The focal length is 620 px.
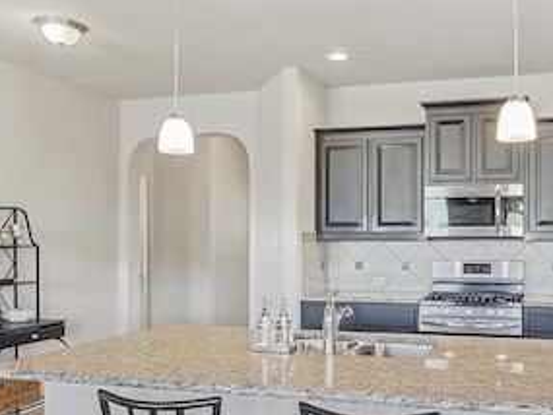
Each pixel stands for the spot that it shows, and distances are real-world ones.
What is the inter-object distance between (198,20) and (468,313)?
2.57 m

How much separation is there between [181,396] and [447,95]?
3.62 metres

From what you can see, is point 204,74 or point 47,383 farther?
point 204,74

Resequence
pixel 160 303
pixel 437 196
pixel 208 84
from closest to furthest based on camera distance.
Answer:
pixel 437 196
pixel 208 84
pixel 160 303

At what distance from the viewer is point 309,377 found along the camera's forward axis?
77.5 inches

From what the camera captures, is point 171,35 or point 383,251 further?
point 383,251

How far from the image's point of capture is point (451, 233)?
178 inches

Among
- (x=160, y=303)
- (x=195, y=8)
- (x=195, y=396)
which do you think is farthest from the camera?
(x=160, y=303)

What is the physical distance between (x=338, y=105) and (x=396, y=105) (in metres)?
0.51

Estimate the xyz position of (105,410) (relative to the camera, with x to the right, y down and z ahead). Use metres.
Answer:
(-0.49, 0.60, 1.90)

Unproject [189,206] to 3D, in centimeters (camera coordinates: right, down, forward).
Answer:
(-97, 0, 755)

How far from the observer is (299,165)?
487 centimetres

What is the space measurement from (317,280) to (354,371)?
309 cm

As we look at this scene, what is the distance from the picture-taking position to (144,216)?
6.16 metres

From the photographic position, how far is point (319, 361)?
221cm

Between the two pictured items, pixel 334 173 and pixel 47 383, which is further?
pixel 334 173

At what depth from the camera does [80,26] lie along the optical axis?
406 cm

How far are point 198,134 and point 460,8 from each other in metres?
2.90

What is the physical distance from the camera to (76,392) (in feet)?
7.96

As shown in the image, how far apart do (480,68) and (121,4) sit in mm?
2539

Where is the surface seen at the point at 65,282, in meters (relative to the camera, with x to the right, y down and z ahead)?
(-1.66, 0.62, 5.37)

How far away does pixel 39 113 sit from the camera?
5223 mm

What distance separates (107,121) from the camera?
591cm
